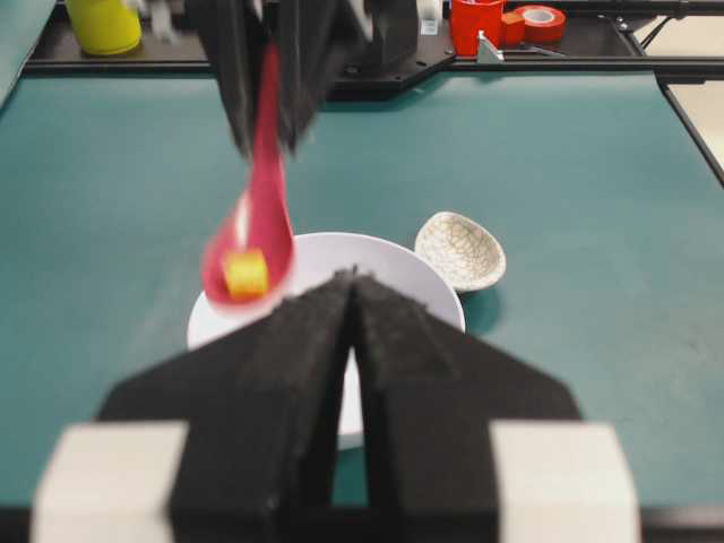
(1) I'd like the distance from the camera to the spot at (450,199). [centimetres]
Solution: 56.8 cm
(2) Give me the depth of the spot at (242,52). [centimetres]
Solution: 20.9 cm
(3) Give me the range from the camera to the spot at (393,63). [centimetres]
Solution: 69.5 cm
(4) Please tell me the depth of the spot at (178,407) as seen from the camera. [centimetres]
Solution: 6.2 cm
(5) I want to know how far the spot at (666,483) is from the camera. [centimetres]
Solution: 38.1 cm
